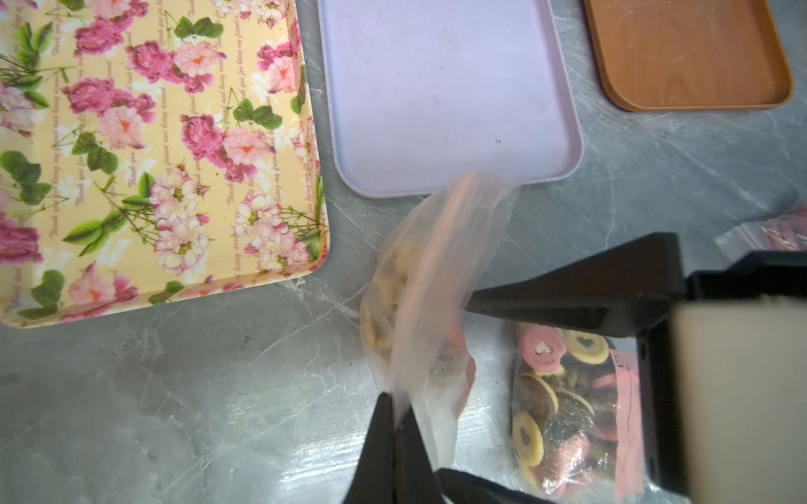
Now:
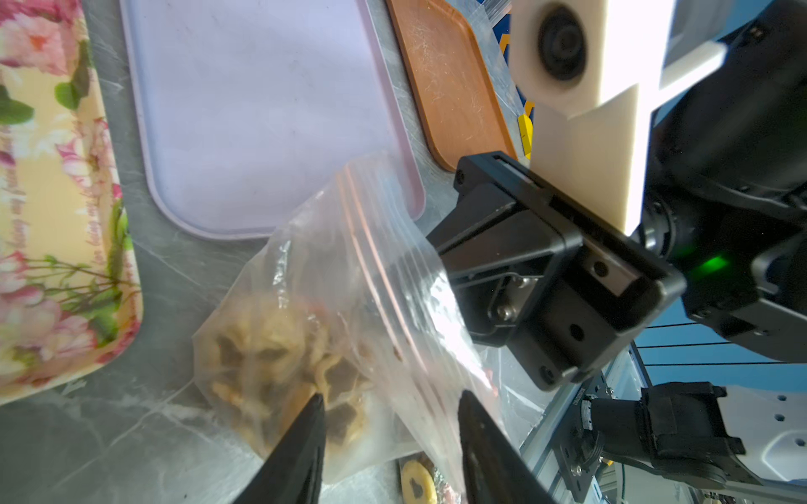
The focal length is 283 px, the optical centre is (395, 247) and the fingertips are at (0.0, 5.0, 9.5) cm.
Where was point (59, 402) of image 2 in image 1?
[294, 289]
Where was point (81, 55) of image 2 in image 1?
[301, 76]
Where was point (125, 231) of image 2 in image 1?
[322, 191]
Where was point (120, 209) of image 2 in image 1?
[319, 177]
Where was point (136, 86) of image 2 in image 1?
[328, 89]
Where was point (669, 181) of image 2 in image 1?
out of view
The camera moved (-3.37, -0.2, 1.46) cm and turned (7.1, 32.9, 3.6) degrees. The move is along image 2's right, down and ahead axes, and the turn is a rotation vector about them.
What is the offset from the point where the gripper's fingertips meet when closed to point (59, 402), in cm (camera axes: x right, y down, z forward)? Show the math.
Match in image 1: (294, 289)
Lens distortion: small, but non-square pixels can throw off triangulation
Depth ≈ 12.1 cm
Right of the camera ≈ -14.4 cm
Down from the camera ≈ 6.3 cm
Offset = (right, down, depth) - fingertips = (-14.4, 6.3, 12.1) - (0.0, 5.0, 9.5) = (-14.4, 1.3, 2.6) cm
Would the fingertips close on that exact spot? no
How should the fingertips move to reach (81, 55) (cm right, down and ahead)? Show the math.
Match in image 1: (301, 76)
Lens distortion: small, but non-square pixels can throw off triangulation
Depth ≈ 14.8 cm
Right of the camera ≈ -16.4 cm
Down from the camera ≈ -9.5 cm
Offset = (right, down, depth) - fingertips = (-16.4, -9.5, 14.8) - (0.0, 5.0, 9.5) = (-16.4, -14.5, 5.3) cm
Would the fingertips close on that exact spot? no
